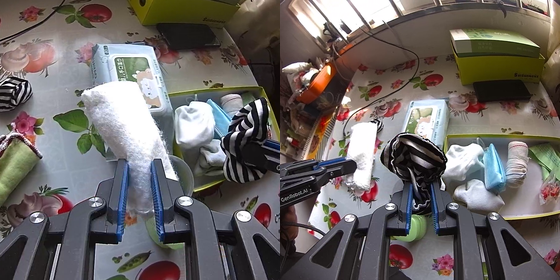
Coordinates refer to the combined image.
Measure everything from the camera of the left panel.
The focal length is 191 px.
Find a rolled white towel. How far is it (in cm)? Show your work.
Position in the image: (126, 125)
Edge pixels: (114, 155), (160, 135)
Span in the image = √((160 − 114)² + (155 − 135)²) = 50 px
True span ≈ 3.5 cm
Distance from the camera = focal length × true span ÷ span in the image = 191 × 3.5 ÷ 50 = 13.4 cm
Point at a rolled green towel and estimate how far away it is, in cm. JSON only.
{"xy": [2, 175], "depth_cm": 18.3}
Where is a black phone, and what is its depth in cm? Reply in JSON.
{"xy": [188, 39], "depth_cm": 39.6}
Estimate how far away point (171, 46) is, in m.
0.371
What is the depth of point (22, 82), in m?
0.240
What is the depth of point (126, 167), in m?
0.111
